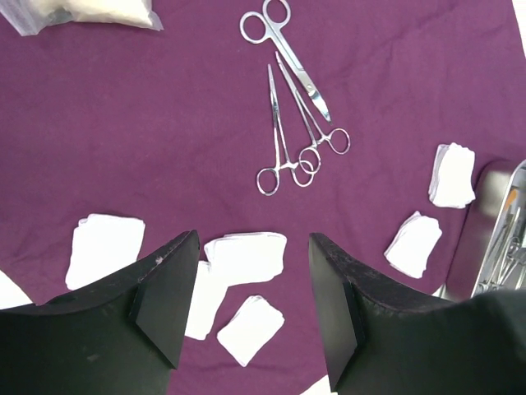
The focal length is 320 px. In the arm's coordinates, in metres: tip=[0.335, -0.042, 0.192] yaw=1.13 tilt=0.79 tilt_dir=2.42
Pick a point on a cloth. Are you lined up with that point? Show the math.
Cloth: pixel (256, 321)
Spot straight below the gripper: (210, 193)
Error right in the image ≈ 0.047 m
Error up in the image ≈ -0.144 m
Image right, in the arm's axes = (cos(yaw), sin(yaw)) = (cos(1.13), sin(1.13)) = (0.427, 0.904)
Image up, in the arm's axes = (-sin(yaw), cos(yaw)) = (-0.904, 0.427)
Move = error right × image right + error up × image up = 0.047 × (0.427, 0.904) + (-0.144) × (-0.904, 0.427) = (0.150, -0.019) m
Goal = tip + move = (0.335, -0.042) + (0.150, -0.019) = (0.485, -0.061) m
Length of the move = √(0.150² + (-0.019)²) = 0.151 m
Lined up (within 0.02 m)? 0.151 ≥ 0.02, so no
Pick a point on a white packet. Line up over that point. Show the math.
White packet: pixel (28, 16)
Spot straight below the gripper: (210, 193)
Error right in the image ≈ -0.131 m
Error up in the image ≈ 0.138 m
Image right, in the arm's axes = (cos(yaw), sin(yaw)) = (cos(1.13), sin(1.13)) = (0.427, 0.904)
Image up, in the arm's axes = (-sin(yaw), cos(yaw)) = (-0.904, 0.427)
Move = error right × image right + error up × image up = -0.131 × (0.427, 0.904) + 0.138 × (-0.904, 0.427) = (-0.181, -0.059) m
Goal = tip + move = (0.335, -0.042) + (-0.181, -0.059) = (0.154, -0.101) m
Length of the move = √((-0.181)² + (-0.059)²) = 0.190 m
Lined up already (within 0.02 m)? 0.190 ≥ 0.02, so no
